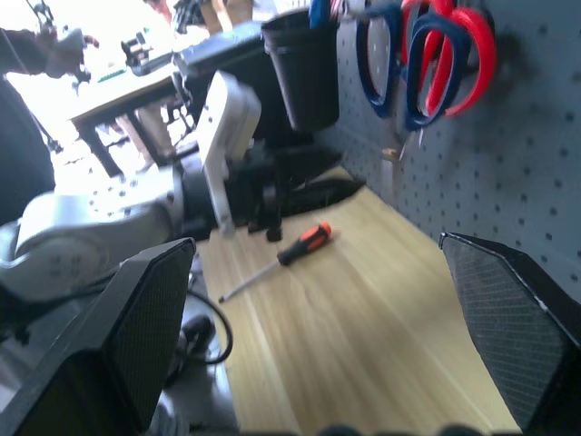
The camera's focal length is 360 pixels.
Question: The surface at 136,240 vs the orange-and-black screwdriver located at 296,247: is the first one nearer the camera?
Answer: Yes

Question: Please report the distance between the lens and the surface at 223,86. Reply in plain English.
Answer: It's 0.22m away.

Question: In terms of depth, which comes first from the camera: the surface at 98,272 or the surface at 492,153? Reply in plain English.
Answer: The surface at 98,272 is closer to the camera.

Question: between the surface at 454,239 and the surface at 370,290 which is further from camera
Reply in plain English.
Answer: The surface at 370,290 is further.

Question: In this picture, how far from the camera is the surface at 169,186? Reply in plain English.
Answer: Somewhere near 0.25m.

